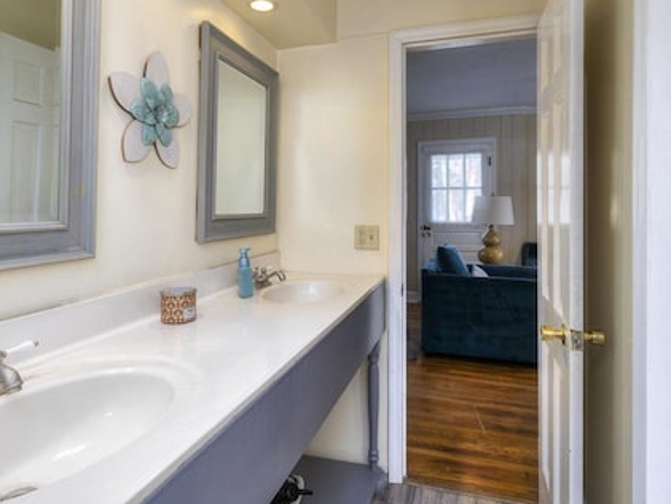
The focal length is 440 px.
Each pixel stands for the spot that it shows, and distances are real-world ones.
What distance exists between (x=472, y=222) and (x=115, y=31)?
186 inches

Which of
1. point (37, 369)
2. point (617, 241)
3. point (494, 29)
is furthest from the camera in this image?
point (494, 29)

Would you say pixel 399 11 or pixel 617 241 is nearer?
pixel 617 241

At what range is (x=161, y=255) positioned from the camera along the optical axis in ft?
4.34

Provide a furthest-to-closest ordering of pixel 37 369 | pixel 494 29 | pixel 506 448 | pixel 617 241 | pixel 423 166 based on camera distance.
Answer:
pixel 423 166 > pixel 506 448 > pixel 494 29 > pixel 617 241 > pixel 37 369

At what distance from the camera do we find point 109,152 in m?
1.09

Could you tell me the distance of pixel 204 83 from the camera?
1445 millimetres

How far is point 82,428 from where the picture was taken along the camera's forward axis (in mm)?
814

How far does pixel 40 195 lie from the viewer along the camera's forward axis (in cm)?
92

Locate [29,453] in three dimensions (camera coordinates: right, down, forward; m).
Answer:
(-0.53, 0.34, 0.74)

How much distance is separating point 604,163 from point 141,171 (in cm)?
140

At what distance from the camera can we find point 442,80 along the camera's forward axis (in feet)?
13.8

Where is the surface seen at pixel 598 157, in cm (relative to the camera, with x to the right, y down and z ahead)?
(84, -31, 146)

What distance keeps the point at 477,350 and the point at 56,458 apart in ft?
10.8

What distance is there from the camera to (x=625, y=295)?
121 cm

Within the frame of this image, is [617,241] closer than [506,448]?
Yes

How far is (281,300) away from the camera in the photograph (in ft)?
5.74

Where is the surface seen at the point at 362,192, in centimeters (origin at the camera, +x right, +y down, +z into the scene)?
(12, -29, 204)

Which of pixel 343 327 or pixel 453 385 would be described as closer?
pixel 343 327

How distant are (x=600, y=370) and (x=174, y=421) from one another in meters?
1.39

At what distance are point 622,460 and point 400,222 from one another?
1.10 metres

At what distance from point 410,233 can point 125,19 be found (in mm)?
4951

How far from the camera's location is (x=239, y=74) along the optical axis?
1700 millimetres
